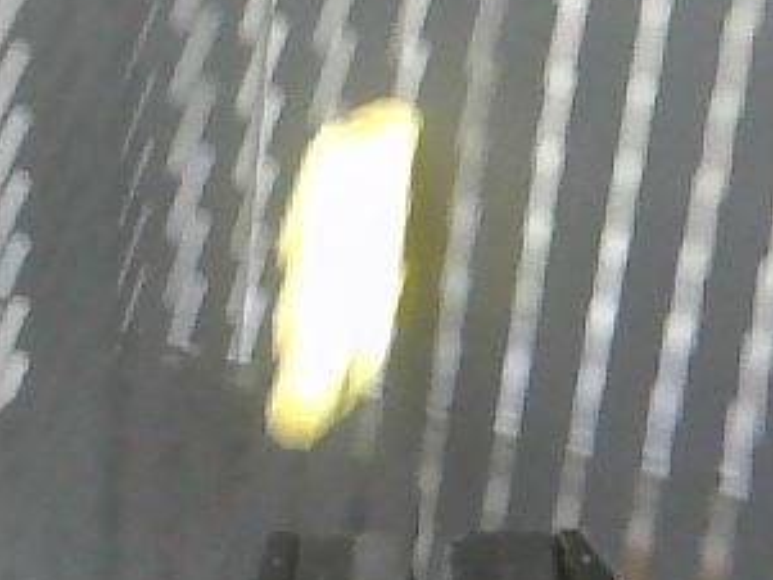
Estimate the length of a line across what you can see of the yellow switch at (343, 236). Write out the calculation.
Real size ≈ 7.8 cm
Edges: (322, 436), (358, 109)
Apparent size = √((358 − 322)² + (436 − 109)²) = 329 px
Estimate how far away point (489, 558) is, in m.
0.106
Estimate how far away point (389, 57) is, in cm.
26.8
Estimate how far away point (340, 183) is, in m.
0.251
